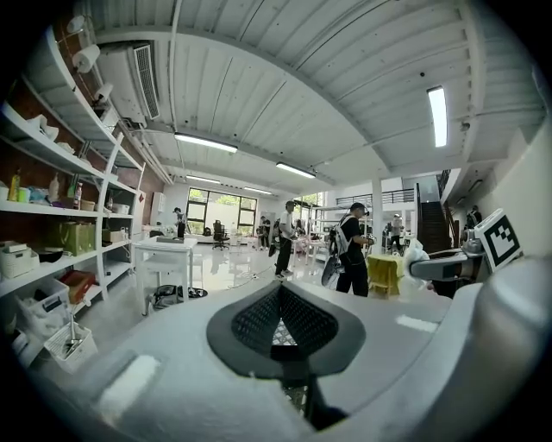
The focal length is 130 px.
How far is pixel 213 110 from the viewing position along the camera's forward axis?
1.705 m

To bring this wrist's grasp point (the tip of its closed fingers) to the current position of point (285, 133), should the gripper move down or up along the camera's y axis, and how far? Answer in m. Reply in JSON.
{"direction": "up", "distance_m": 1.708}

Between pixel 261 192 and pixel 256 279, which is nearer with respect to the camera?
pixel 256 279

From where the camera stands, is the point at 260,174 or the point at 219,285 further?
the point at 260,174

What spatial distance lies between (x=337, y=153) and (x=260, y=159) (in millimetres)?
1847

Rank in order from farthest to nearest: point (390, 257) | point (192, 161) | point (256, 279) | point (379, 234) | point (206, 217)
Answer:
point (206, 217) > point (192, 161) > point (379, 234) > point (256, 279) > point (390, 257)

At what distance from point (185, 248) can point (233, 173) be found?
3.758 metres

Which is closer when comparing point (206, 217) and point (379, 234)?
point (379, 234)

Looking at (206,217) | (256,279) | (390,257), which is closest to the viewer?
(390,257)

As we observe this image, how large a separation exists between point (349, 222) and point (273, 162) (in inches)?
93.19

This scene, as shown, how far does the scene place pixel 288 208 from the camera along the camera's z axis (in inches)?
109.58

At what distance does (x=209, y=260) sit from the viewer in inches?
128.83

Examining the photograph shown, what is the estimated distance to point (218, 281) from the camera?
2.115 meters

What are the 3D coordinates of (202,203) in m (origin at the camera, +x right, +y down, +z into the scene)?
(-2.901, -0.561, 4.628)

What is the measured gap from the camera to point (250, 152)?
2769mm

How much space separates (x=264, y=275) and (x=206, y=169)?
3.735 metres

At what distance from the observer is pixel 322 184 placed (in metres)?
4.687

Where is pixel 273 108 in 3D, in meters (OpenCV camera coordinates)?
(-0.056, -1.726, 1.703)

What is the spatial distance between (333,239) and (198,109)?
9.751ft

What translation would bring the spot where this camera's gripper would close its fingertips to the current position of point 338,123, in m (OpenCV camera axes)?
(1.038, -1.663, 1.723)

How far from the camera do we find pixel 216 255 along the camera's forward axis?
390.3cm

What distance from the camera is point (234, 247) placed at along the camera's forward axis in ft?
17.668

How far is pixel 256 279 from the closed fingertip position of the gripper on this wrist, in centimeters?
263.6

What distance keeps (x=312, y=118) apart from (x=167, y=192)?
17.726 ft

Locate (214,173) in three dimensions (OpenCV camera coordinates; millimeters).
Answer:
(-2125, -1510, 4032)

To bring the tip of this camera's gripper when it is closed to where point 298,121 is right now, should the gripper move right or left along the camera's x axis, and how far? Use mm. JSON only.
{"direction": "right", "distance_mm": 363}

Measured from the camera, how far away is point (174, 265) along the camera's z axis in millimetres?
1129
